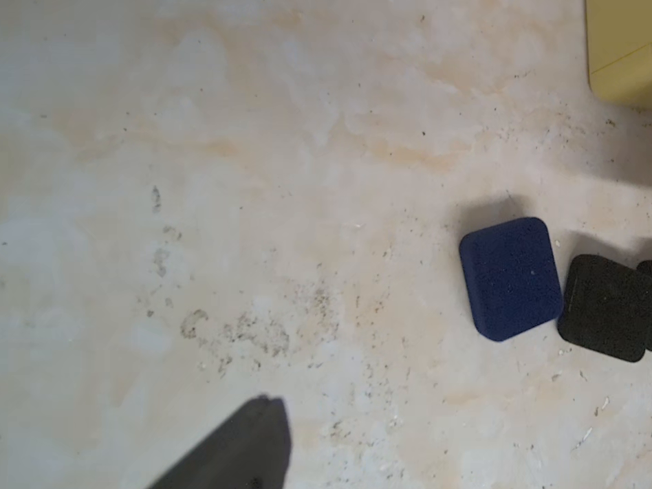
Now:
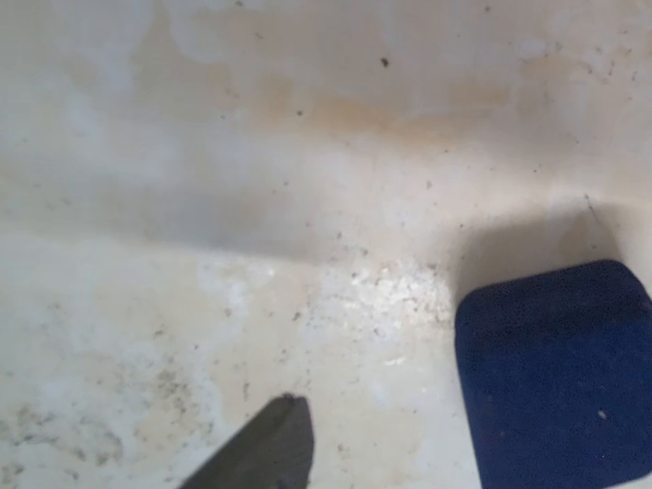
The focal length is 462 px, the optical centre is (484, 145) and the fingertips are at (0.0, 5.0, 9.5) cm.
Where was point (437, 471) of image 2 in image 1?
[453, 356]
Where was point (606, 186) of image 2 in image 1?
[514, 186]
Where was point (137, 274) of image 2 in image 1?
[314, 231]
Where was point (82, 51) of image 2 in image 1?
[310, 129]
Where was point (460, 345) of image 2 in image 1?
[462, 266]
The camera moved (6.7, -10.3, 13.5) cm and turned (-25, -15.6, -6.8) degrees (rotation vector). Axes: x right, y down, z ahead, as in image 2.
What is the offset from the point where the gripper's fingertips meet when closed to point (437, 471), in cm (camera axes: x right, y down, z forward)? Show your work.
In image 1: (453, 356)
Lens distortion: small
Without the rotation = (453, 356) rotated by (25, 15.6, 6.8) degrees = (567, 145)
Parallax in y = 145 - 471 = -326 px
Pixels from centre = 145 - 145 = 0 px
Depth = (focal length · move down - pixels from centre · move ahead) / parallax = (462 · (-10.3) - 0 · 13.5) / (-326) = (-4758.6 - 0) / (-326) = -4758.6 / (-326) = 14.6 cm
Right of the camera ≈ -1.5 cm
Down from the camera ≈ 9.6 cm
Offset = (right, down, depth) - fingertips = (-1.5, 9.6, 14.6) - (0.0, 5.0, 9.5) = (-1.5, 4.6, 5.1) cm
Would the fingertips close on that exact spot? no
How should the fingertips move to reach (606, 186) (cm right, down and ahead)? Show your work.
In image 1: (514, 186)
Lens distortion: small
Without the rotation = (514, 186) rotated by (25, 15.6, 6.8) degrees = (661, -15)
Parallax in y = -15 - 186 = -201 px
Pixels from centre = -15 - 145 = -160 px
Depth = (focal length · move down - pixels from centre · move ahead) / parallax = (462 · (-10.3) - (-160) · 13.5) / (-201) = (-4758.6 - (-2160)) / (-201) = -2598.6 / (-201) = 12.9 cm
Right of the camera = (x - centre x) · depth / focal length = (606 - 484) · 12.9 / 462 = 3.4 cm
Down from the camera = (y - centre y) · depth / focal length = (186 - 145) · 12.9 / 462 = 1.1 cm
Offset = (right, down, depth) - fingertips = (3.4, 1.1, 12.9) - (0.0, 5.0, 9.5) = (3.4, -3.9, 3.4) cm
Would the fingertips close on that exact spot? no
